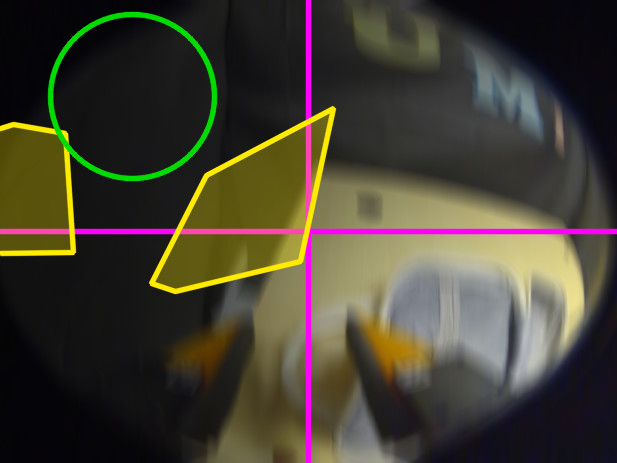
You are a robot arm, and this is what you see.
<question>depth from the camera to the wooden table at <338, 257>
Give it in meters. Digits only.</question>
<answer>0.376</answer>
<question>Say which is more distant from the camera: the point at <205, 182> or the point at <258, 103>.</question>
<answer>point at <205, 182></answer>
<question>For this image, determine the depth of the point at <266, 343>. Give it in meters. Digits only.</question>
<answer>0.248</answer>
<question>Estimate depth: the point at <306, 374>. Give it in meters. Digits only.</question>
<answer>0.208</answer>
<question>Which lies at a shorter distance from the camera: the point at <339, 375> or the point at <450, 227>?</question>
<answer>point at <339, 375></answer>
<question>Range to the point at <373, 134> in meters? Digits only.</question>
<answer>0.659</answer>
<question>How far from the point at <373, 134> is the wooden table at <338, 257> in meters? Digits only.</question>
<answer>0.572</answer>
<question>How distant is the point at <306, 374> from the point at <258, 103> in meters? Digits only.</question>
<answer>0.934</answer>
